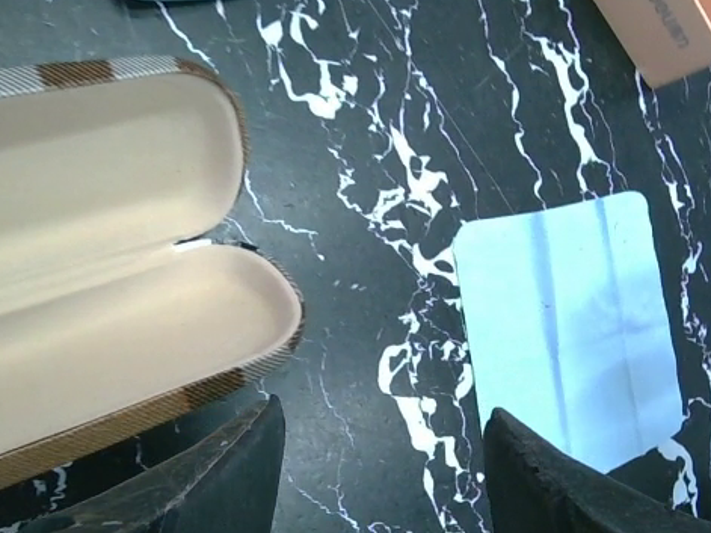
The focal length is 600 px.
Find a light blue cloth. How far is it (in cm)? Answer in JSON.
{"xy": [568, 325], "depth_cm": 28.8}
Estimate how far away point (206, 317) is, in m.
0.19
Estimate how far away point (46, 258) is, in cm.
17.8
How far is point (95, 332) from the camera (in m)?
0.18
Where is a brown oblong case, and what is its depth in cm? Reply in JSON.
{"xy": [77, 325], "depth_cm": 18.0}
